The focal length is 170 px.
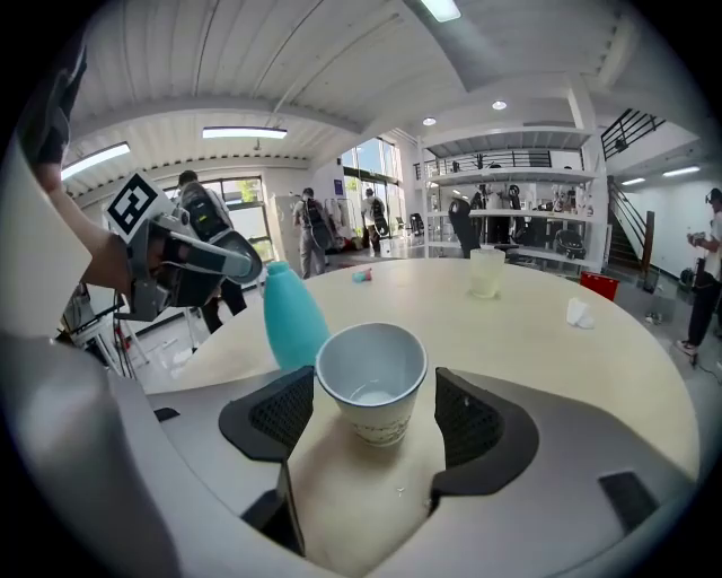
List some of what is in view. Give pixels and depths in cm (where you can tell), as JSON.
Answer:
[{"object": "white paper cup", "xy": [372, 379]}, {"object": "teal bottle-shaped container", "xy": [290, 316], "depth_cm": 17.5}]

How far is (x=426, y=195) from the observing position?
187.4 centimetres

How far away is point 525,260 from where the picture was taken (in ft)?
4.319

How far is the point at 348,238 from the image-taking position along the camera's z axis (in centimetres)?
493.9

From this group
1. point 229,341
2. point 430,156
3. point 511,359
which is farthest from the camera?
point 430,156

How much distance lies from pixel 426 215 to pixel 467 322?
6.478 feet

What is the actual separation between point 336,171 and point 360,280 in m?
5.330

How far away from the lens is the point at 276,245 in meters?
3.616

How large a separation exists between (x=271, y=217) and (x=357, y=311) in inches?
160.52

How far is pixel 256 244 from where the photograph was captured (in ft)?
11.928

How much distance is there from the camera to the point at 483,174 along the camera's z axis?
4.534 feet

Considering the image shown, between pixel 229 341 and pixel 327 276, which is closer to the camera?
pixel 229 341

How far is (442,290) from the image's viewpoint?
40.8 cm

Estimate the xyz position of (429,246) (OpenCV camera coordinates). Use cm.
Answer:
(77.5, -52.3, 207.8)

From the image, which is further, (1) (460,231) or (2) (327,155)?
(2) (327,155)

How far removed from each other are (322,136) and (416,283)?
3905 millimetres

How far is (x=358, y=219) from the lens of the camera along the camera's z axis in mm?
5460

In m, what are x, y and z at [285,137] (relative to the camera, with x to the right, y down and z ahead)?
(-1.571, -2.866, 2.428)
